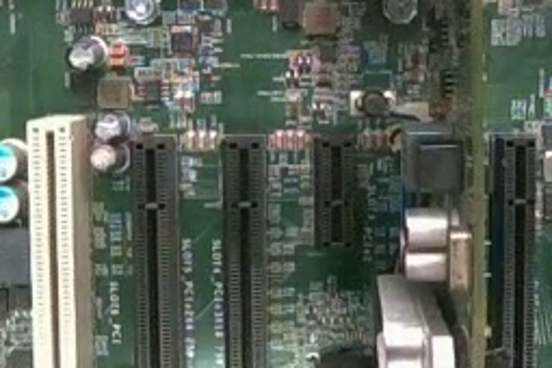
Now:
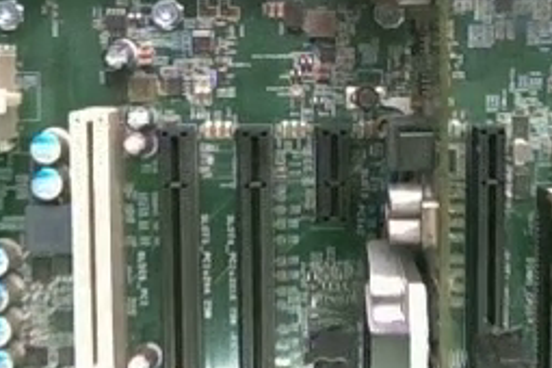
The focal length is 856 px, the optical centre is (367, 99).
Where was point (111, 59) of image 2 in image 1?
[75, 59]
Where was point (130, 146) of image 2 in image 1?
[99, 160]
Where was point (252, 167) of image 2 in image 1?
[240, 184]
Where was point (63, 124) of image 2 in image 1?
[21, 134]
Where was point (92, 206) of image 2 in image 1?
[53, 230]
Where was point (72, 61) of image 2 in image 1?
[32, 61]
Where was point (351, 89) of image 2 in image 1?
[356, 94]
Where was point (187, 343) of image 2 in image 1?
out of view
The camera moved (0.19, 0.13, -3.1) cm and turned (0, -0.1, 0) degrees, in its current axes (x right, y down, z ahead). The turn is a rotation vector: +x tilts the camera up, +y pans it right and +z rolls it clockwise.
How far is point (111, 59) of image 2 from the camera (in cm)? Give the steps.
Same point in image 1: (75, 59)
Lens distortion: small
With the camera's turn undone = (75, 59) rotated by (0, 0.1, 0) degrees = (77, 59)
Disparity in x = 77 - 111 = -34 px
Pixels from centre = 77 - 367 = -290 px
Depth = (focal length · move right - pixels from centre · move ahead) / disparity = (856 · 0.19 - (-290) · (-3.1)) / (-34) = (162.64 - 899) / (-34) = -736.36 / (-34) = 21.7 cm
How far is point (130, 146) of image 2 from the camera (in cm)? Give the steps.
Same point in image 1: (99, 160)
Lens distortion: small
With the camera's turn undone = (99, 160) rotated by (0, 0.1, 0) degrees = (101, 160)
Disparity in x = 101 - 130 = -29 px
Pixels from centre = 101 - 367 = -266 px
Depth = (focal length · move right - pixels from centre · move ahead) / disparity = (856 · 0.19 - (-266) · (-3.1)) / (-29) = (162.64 - 824.6) / (-29) = -661.96 / (-29) = 22.8 cm
